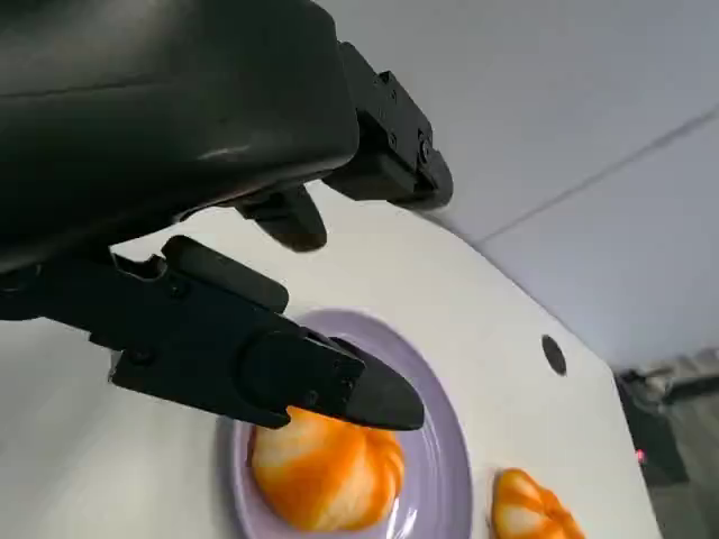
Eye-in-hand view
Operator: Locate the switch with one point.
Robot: I can't answer that: there isn't a switch in the photo.
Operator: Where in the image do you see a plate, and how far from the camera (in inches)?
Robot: x=437, y=439, 14.2 inches
